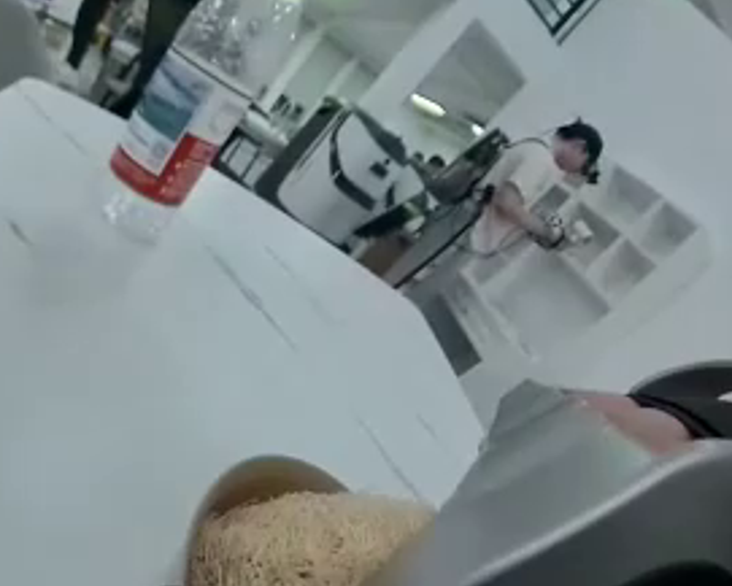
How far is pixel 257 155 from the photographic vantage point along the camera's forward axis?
11.798 ft

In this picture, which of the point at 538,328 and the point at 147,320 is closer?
the point at 147,320

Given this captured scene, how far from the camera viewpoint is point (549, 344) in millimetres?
2406

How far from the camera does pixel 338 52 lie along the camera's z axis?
510.7 cm

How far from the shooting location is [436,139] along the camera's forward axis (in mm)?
5054

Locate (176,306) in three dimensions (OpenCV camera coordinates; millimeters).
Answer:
(-120, 5, 248)

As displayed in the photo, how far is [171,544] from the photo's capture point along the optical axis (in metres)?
0.131

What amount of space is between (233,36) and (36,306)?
0.193 metres

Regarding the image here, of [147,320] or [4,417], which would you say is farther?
[147,320]

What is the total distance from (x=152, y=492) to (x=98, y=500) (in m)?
0.027

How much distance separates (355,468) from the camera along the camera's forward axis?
279 mm

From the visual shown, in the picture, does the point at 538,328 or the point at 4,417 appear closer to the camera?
the point at 4,417

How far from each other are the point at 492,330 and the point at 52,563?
225.0cm

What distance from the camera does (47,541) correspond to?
0.297ft

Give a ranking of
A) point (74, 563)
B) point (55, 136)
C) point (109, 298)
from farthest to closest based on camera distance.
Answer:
point (55, 136) > point (109, 298) > point (74, 563)

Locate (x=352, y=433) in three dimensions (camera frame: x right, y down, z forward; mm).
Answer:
(-6, 106, 310)

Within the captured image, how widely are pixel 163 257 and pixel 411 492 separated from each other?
271 mm

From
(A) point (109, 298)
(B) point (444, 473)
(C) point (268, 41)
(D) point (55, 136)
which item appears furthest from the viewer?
(B) point (444, 473)

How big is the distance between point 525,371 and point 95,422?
231.9 centimetres

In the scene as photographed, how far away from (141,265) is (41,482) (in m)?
0.176

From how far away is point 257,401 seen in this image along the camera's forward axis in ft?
0.806

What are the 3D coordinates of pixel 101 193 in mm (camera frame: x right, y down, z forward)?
(-197, -90, 277)

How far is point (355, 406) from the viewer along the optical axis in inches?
13.49
